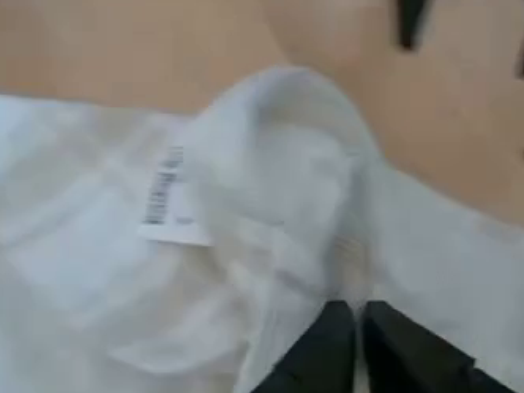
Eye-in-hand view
* **L/R of the white fabric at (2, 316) w.r.t. gripper:** left
* **L/R of the white label w.r.t. gripper:** left
* **the white fabric forward distance from tips along the tool axis:** 5.6 cm
